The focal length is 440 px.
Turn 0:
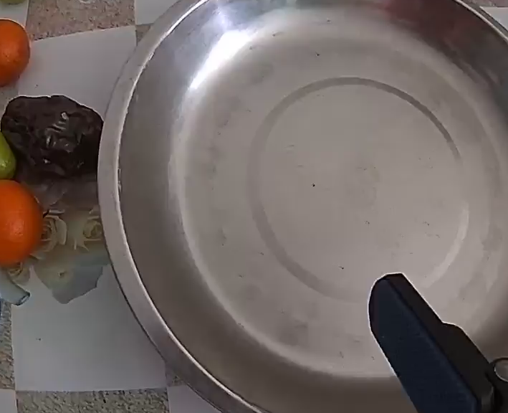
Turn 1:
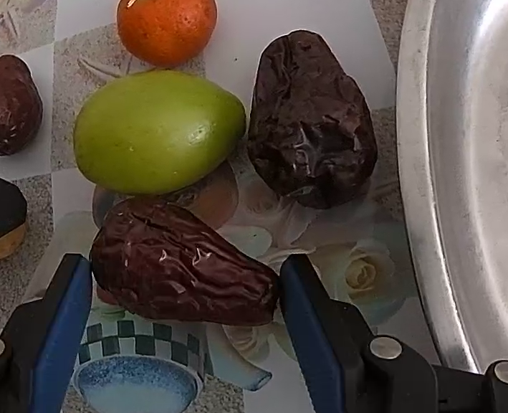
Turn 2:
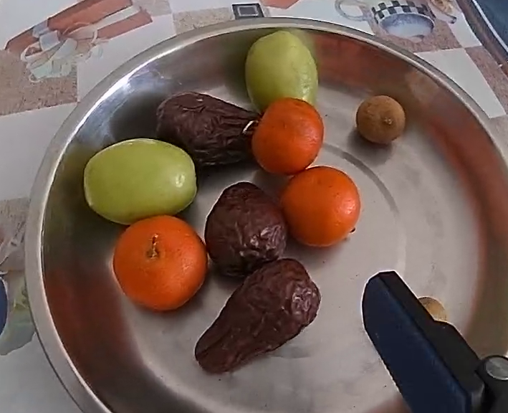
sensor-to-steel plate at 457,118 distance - 0.218m
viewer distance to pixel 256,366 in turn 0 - 0.165m
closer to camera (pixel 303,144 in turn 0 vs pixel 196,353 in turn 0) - Pixel 196,353 in turn 0
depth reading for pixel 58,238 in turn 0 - 0.183m
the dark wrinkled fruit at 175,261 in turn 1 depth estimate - 0.112m
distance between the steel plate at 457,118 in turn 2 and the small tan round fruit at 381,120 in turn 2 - 0.044m
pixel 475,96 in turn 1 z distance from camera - 0.133m
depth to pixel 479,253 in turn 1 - 0.126m
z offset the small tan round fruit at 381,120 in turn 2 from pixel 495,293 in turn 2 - 0.035m
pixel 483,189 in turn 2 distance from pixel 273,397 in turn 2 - 0.143m
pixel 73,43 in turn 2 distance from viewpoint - 0.260m
